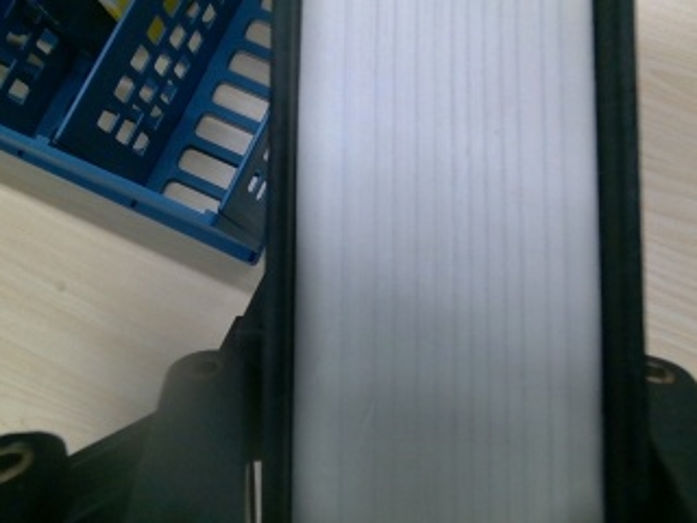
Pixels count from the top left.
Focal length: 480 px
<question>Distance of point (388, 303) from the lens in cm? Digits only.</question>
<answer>6.1</answer>
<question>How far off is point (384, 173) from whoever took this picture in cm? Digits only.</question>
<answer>6.1</answer>
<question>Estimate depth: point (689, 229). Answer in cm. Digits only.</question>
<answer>28.8</answer>
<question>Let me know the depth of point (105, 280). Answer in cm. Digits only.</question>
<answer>29.7</answer>
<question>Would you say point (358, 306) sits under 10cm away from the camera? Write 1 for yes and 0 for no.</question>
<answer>1</answer>
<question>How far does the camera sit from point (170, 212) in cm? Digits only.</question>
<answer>21.1</answer>
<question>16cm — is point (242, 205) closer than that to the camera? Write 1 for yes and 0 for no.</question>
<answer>0</answer>
